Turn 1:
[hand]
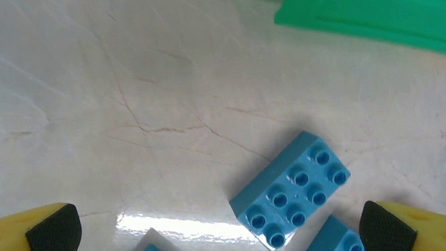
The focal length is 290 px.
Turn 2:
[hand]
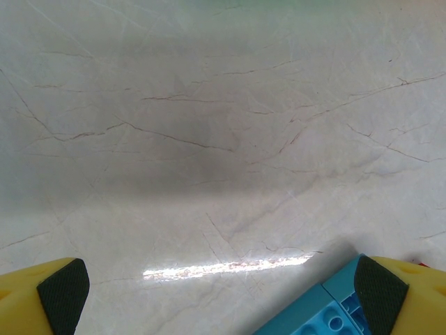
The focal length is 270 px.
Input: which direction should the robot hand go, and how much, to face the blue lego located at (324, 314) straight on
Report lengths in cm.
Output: right by 6 centimeters, down by 7 centimeters
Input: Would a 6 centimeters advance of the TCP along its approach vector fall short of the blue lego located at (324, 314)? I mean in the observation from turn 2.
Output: nope
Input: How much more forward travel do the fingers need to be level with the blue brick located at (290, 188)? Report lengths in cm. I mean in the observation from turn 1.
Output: roughly 6 centimeters
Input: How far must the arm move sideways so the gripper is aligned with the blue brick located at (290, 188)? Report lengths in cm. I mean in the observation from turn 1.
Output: right by 4 centimeters
